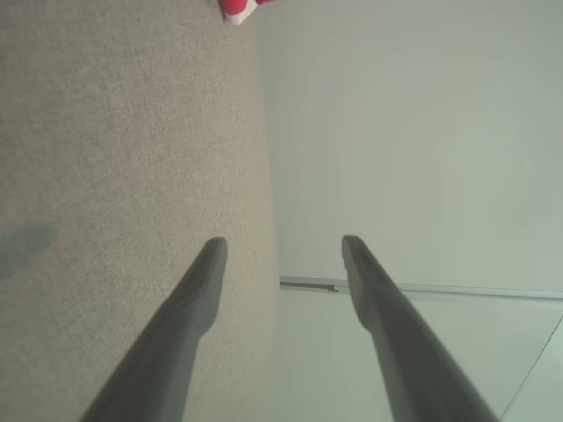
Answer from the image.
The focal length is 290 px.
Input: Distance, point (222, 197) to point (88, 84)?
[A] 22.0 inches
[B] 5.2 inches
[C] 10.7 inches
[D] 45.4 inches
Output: B
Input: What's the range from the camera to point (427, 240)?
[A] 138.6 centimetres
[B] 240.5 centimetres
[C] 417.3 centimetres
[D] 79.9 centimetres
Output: D
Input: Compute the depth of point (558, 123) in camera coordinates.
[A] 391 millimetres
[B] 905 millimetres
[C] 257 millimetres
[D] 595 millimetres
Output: D
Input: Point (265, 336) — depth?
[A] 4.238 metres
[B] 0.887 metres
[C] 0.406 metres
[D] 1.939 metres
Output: C
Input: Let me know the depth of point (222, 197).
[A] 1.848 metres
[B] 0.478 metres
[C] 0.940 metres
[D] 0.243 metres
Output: D
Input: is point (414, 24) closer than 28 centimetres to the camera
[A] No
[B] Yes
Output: A
